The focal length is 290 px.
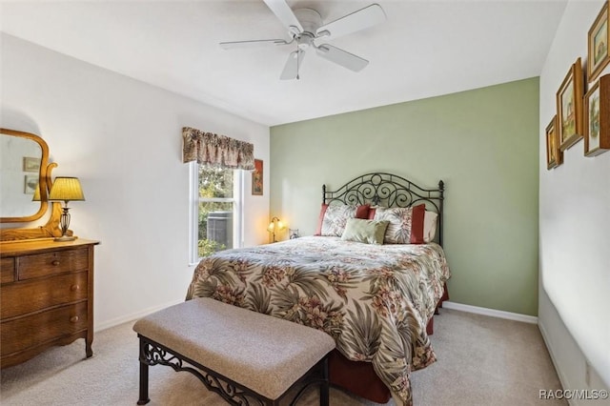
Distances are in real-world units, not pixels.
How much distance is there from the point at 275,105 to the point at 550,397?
375 centimetres

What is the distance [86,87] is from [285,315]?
8.89ft

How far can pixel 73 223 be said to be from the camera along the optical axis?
2539mm

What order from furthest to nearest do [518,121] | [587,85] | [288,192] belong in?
[288,192]
[518,121]
[587,85]

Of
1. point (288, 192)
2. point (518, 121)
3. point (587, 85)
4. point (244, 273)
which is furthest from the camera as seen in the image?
point (288, 192)

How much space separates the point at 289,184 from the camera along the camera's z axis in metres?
4.66

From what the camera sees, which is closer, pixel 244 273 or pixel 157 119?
pixel 244 273

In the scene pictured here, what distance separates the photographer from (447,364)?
2.12 m

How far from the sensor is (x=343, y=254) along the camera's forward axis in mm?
2346

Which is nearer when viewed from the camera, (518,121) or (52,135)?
(52,135)

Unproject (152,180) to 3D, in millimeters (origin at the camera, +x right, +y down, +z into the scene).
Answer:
(-1681, -246, 3158)

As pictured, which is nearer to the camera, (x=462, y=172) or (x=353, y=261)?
(x=353, y=261)

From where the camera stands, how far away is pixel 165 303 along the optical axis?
3.29 metres

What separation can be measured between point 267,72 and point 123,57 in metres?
1.28

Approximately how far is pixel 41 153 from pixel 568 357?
4039 mm

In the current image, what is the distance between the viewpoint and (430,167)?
3477mm

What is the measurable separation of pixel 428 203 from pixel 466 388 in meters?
2.07

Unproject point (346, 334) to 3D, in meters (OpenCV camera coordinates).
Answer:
(0.24, 0.75, 1.64)

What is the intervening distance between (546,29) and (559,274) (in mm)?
1803

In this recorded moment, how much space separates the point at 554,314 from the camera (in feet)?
7.03

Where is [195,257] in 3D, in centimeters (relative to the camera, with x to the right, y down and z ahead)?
(-139, 70, 367)

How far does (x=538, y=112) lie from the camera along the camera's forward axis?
288cm

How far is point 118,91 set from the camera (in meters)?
2.86
